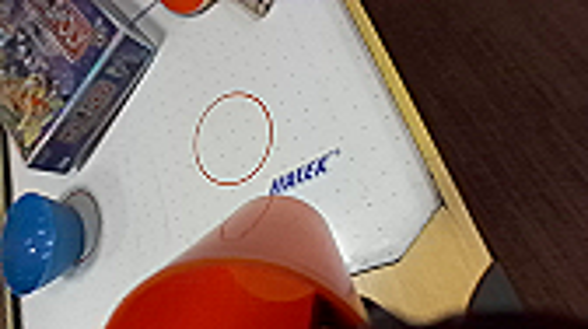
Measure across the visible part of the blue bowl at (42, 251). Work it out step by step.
Actual size ≈ 14.1 cm
Edges: (42, 197), (42, 285)
Size in pixels = 285 - 197 = 88 px
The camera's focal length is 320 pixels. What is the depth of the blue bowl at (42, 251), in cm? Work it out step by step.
Depth = focal length · actual size / size in pixels = 320 · 14.1 / 88 = 51.3 cm
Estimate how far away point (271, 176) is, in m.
0.376
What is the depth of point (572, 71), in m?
0.846
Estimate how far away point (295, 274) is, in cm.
7.9
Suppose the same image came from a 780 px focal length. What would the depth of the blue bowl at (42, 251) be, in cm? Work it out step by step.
Depth = focal length · actual size / size in pixels = 780 · 14.1 / 88 = 125.0 cm
